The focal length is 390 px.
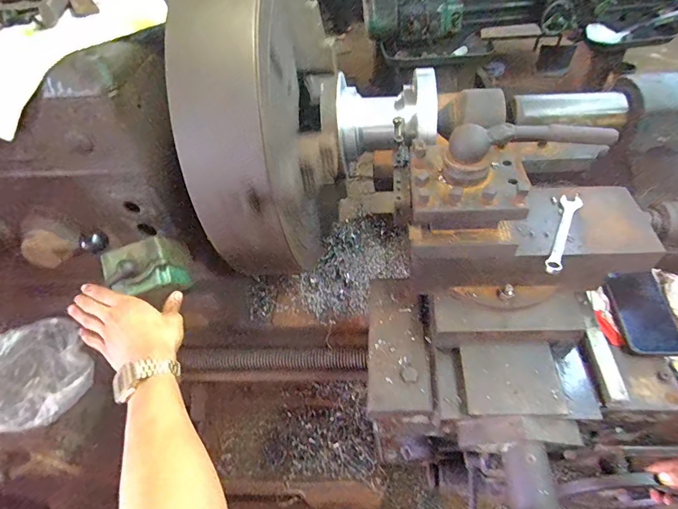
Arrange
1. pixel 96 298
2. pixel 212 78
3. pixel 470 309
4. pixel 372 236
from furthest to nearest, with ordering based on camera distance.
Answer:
pixel 372 236 → pixel 470 309 → pixel 96 298 → pixel 212 78

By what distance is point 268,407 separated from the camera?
1.03 meters

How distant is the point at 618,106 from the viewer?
591 millimetres

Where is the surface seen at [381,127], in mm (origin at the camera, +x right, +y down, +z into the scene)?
(71, -205, 623)

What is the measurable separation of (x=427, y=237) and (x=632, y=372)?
14.39 inches

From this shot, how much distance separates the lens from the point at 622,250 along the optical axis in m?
0.49

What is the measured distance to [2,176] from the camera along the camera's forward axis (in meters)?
0.60

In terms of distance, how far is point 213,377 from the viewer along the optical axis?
79.8 centimetres

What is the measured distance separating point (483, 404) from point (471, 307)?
5.31 inches

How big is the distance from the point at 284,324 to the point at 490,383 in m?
0.44

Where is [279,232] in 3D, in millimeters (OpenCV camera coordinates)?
(-76, -28, 514)

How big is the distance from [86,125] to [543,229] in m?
0.62

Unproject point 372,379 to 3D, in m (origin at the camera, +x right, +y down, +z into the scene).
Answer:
(0.052, 0.186, 0.574)

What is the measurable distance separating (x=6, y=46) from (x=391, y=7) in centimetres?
189.6

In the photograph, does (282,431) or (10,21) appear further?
(282,431)

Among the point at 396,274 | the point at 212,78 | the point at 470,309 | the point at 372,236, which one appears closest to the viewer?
the point at 212,78

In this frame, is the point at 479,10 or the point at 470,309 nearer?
the point at 470,309

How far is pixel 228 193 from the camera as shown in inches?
19.00

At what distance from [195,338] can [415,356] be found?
464mm

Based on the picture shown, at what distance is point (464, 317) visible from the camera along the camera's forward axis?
557 millimetres

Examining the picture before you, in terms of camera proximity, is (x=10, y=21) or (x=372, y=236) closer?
(x=10, y=21)

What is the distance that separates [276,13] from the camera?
1.621 ft

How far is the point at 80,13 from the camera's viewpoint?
0.57 m
